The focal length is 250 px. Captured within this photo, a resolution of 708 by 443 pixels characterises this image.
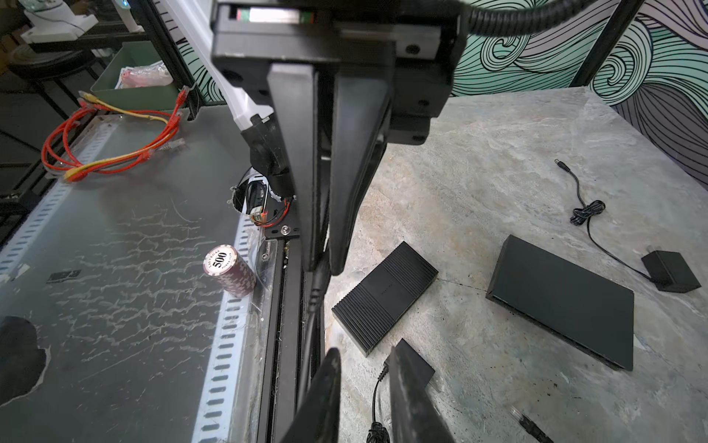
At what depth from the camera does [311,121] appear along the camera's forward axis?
0.10 m

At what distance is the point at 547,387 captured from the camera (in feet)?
0.96

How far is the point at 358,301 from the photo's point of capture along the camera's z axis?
32.7cm

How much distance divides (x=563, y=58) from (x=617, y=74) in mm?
126

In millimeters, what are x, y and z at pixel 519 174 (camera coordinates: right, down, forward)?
(301, -78, 485)

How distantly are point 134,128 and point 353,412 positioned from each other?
0.71m

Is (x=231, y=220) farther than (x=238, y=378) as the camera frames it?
Yes

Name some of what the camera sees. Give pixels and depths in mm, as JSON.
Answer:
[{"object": "larger flat black box", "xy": [563, 303], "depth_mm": 322}, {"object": "ribbed black switch", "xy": [384, 297], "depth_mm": 329}]

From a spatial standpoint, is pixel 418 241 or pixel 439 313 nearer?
pixel 439 313

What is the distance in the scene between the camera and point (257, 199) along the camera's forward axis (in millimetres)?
447

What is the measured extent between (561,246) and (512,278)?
0.13 metres

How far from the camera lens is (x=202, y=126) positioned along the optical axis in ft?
1.89

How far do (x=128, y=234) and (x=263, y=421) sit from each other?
1.184 feet

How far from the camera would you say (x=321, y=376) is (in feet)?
0.25

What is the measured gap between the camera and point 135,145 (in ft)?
1.77

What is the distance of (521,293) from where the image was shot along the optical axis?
33.0 centimetres

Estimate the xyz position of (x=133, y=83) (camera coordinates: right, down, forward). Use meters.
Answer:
(-0.546, -0.297, 0.588)

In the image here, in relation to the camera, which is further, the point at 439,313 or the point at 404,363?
the point at 439,313
